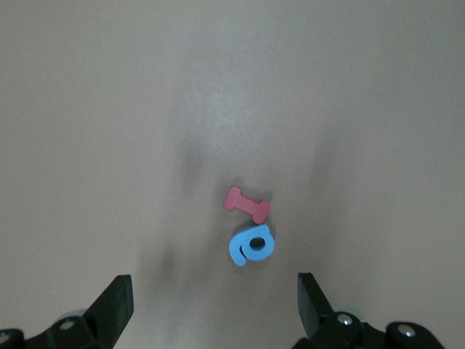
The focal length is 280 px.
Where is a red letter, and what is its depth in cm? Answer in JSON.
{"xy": [246, 203], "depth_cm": 20.3}
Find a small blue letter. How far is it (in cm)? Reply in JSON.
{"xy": [252, 245], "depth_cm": 21.1}
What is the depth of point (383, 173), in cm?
20.6
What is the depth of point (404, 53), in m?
0.202
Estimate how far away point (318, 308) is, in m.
0.114
